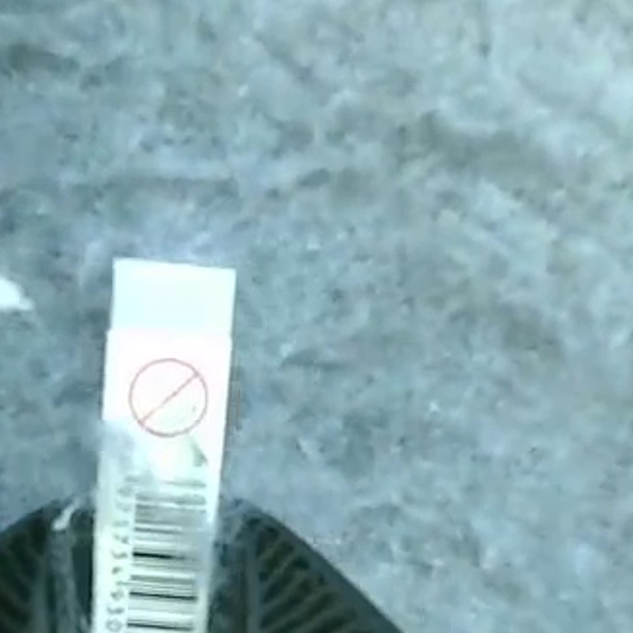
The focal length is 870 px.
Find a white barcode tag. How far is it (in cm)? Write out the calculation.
Pixel: (171, 318)
Opposite edges: (97, 492), (217, 501)
Apparent size = √((217 - 97)² + (501 - 492)²) = 120 px
Real size ≈ 1.6 cm
Depth = focal length × real size / apparent size = 870 × 1.6 / 120 = 11.6 cm
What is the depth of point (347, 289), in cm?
12.0
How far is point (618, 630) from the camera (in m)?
0.122
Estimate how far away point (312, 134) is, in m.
0.118
